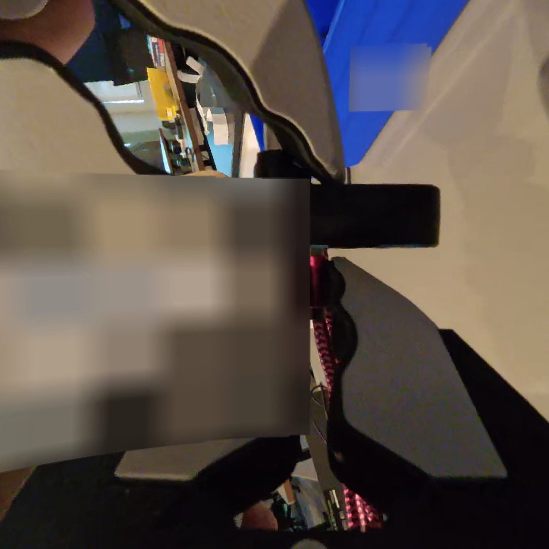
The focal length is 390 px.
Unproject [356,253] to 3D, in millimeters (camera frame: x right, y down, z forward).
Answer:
(108, -25, 489)

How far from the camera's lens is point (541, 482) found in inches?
2.22

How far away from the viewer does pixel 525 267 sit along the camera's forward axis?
0.249m

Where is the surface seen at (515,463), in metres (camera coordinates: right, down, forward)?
(0.040, 0.032, 0.059)

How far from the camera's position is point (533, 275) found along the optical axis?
24.5 cm

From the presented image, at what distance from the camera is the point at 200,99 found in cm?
66.9

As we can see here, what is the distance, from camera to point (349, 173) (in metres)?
0.461

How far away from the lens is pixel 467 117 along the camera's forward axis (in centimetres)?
27.4

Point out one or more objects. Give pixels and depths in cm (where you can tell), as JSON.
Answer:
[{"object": "hub", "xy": [378, 216], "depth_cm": 11.6}, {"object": "red cable", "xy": [323, 332]}]

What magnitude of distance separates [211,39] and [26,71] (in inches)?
1.40

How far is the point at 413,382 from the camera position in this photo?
76 millimetres

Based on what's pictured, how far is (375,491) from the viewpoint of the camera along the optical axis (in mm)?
66
